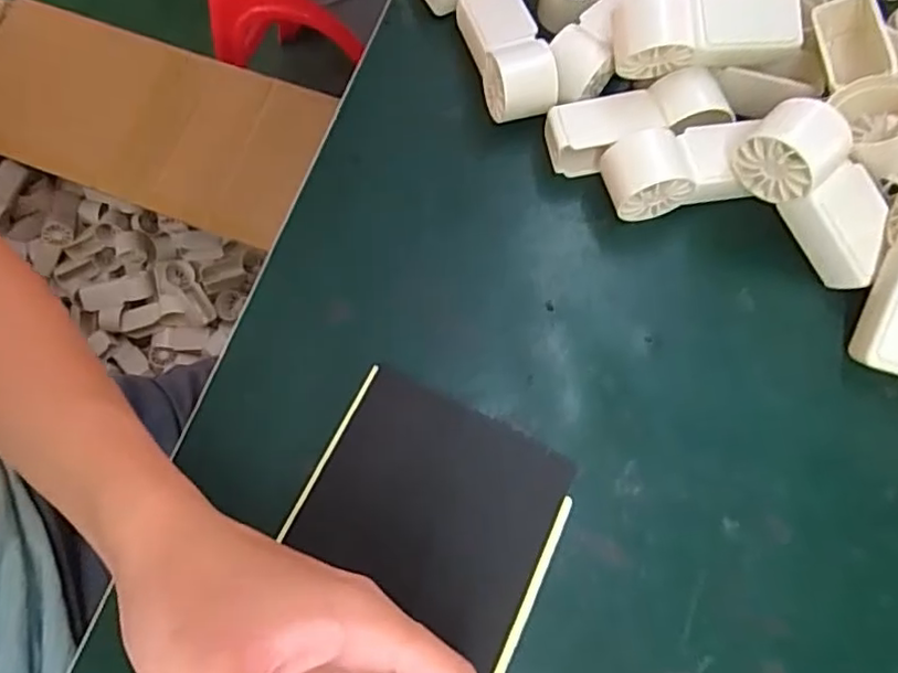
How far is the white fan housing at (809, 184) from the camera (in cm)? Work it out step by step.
Endpoints: (754, 126), (875, 275)
Actual span ≈ 9.5 cm
Span in the image = √((875 − 754)² + (275 − 126)²) = 192 px
Focal length ≈ 670 px
Distance from the camera = focal length × actual span ÷ span in the image = 670 × 9.5 ÷ 192 = 33.2 cm
